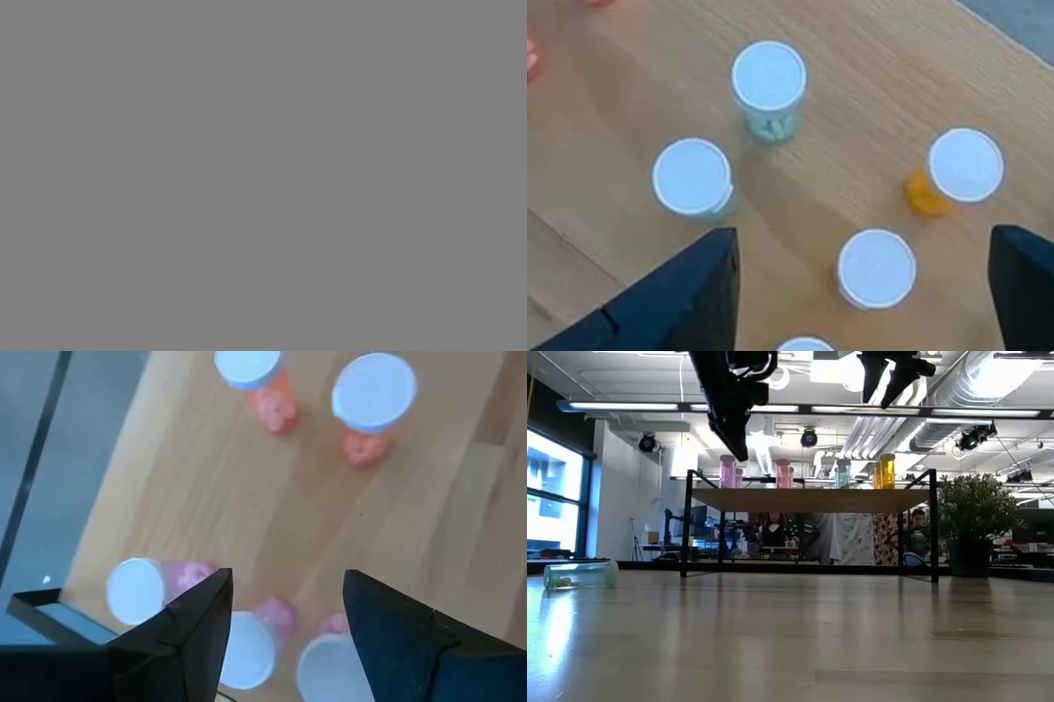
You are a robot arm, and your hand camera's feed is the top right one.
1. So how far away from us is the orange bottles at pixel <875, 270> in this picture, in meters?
It's about 0.213 m away.
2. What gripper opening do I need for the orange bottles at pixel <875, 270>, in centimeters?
About 2.7 cm across.
